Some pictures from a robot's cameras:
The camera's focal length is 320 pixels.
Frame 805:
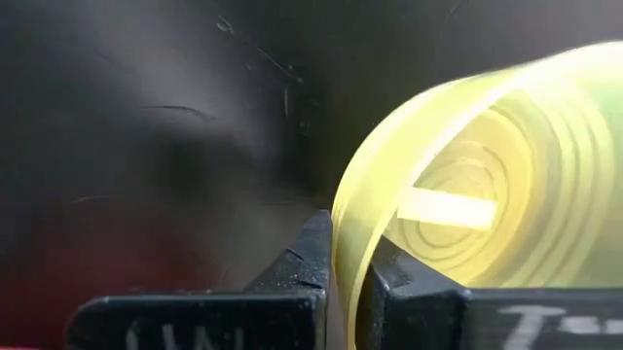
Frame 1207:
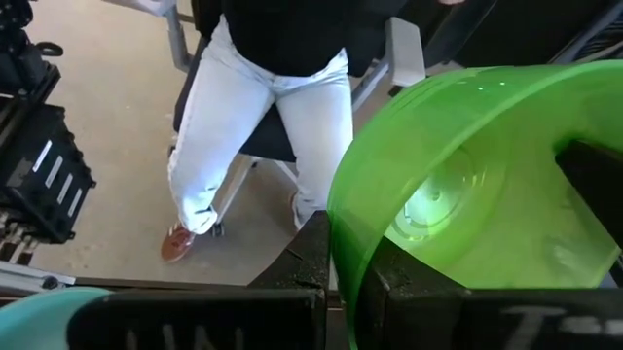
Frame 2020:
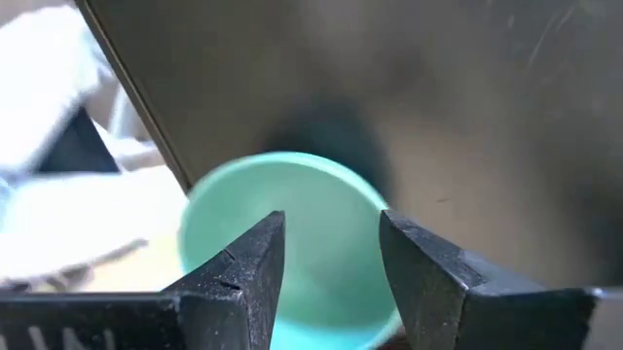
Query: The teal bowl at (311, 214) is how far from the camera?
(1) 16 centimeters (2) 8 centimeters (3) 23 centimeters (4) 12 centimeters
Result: 3
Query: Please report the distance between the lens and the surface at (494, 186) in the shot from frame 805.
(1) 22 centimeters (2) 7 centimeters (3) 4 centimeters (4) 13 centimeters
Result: 4
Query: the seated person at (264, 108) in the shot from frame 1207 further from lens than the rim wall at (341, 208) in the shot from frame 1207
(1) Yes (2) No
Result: 1
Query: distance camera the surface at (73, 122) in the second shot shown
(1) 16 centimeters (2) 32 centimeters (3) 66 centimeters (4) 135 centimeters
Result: 4
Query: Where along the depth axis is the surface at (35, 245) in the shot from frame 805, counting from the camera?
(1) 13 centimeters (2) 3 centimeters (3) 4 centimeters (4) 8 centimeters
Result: 1
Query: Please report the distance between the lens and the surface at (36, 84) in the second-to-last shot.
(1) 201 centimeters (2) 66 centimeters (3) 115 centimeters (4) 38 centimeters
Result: 4
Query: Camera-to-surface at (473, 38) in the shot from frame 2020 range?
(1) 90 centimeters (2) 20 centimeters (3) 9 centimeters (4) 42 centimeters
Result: 2
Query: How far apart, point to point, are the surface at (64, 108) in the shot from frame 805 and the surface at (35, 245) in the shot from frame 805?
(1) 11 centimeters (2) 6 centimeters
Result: 2
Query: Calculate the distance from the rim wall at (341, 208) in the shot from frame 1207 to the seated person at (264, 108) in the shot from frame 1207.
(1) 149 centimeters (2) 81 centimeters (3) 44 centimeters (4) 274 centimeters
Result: 2
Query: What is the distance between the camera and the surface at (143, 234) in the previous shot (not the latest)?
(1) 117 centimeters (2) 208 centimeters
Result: 1
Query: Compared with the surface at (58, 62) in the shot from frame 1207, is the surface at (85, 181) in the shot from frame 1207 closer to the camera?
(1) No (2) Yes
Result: 2
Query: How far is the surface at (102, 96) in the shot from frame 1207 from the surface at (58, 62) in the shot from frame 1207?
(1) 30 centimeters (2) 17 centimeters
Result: 1
